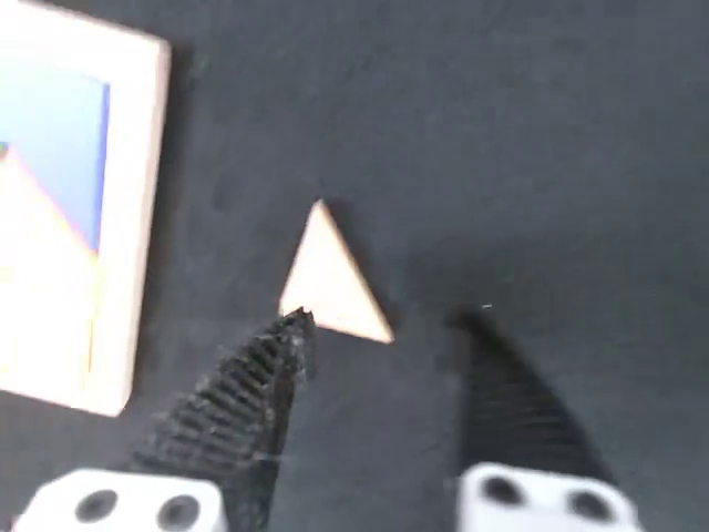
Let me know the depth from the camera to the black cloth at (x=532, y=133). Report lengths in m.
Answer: 0.132 m
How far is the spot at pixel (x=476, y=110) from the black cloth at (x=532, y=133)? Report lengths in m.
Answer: 0.016 m
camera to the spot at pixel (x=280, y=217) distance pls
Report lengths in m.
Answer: 0.142 m
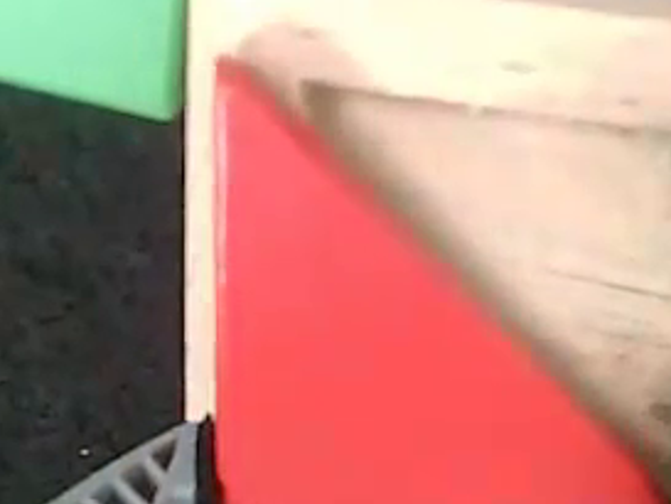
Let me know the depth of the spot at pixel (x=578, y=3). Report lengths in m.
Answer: 0.095 m
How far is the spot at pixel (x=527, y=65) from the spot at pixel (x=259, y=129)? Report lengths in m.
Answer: 0.024 m
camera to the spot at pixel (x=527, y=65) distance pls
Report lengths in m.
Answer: 0.099 m
